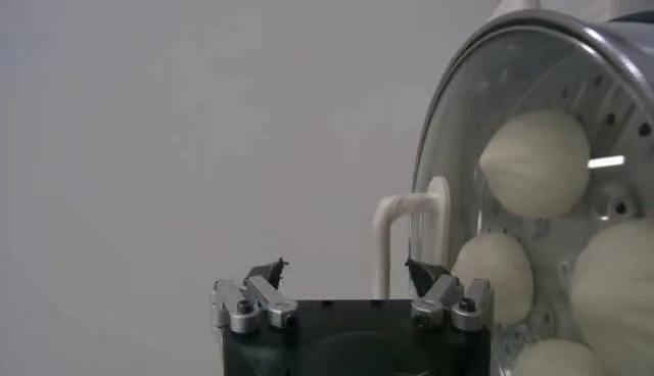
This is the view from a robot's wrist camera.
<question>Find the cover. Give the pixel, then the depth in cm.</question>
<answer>(450, 123), 27.5 cm</answer>
